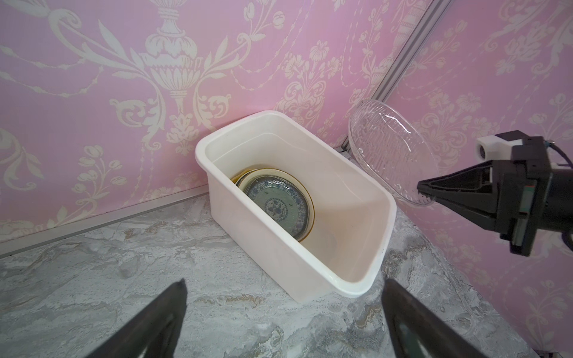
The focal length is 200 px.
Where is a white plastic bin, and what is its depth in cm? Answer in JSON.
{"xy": [341, 235], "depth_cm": 48.1}
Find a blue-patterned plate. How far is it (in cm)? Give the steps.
Location: (279, 194)
Endpoints: (253, 170), (312, 224)
Size in the image = √((312 - 253)² + (224 - 170)²) = 80 px
Actual size ≈ 17.4 cm
Depth = focal length × actual size / size in the image = 200 × 17.4 / 80 = 43.5 cm
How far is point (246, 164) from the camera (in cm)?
48.3
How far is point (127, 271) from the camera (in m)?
0.345
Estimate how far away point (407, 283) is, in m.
0.486
